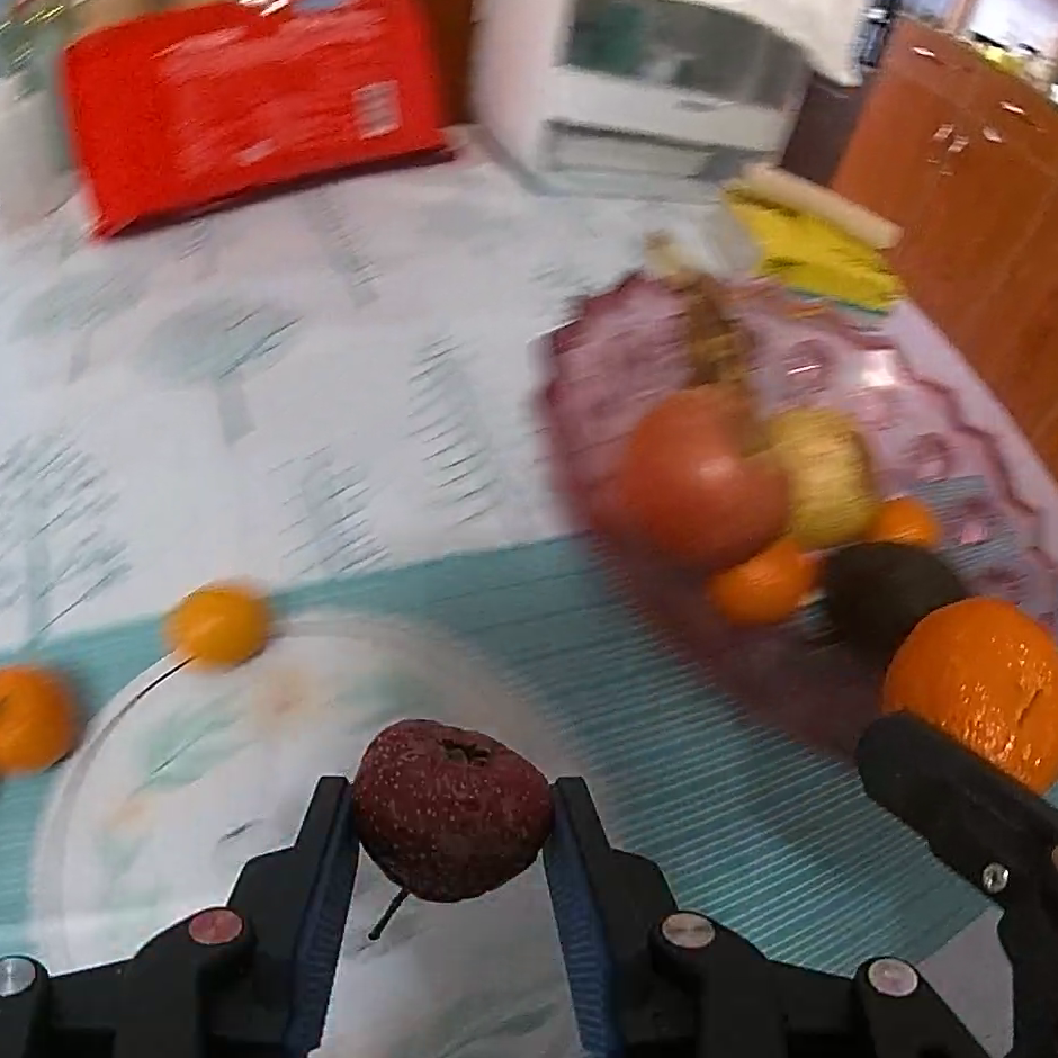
With view-space z negative in front of the camera, would the dark red fruit @ x=453, y=814 or the small yellow fruit @ x=221, y=626 have a z of greater magnitude? Answer the dark red fruit @ x=453, y=814 or the small yellow fruit @ x=221, y=626. Answer: The small yellow fruit
If the wrist camera were aimed at the small yellow fruit @ x=221, y=626, which way should it pan to aim at the dark red fruit @ x=453, y=814, left or right? Answer: Right
Tap the dark red fruit @ x=453, y=814 on its left side, camera view. Does the dark red fruit @ x=453, y=814 end up closer or farther, relative to the small yellow fruit @ x=221, y=626? Answer: Farther
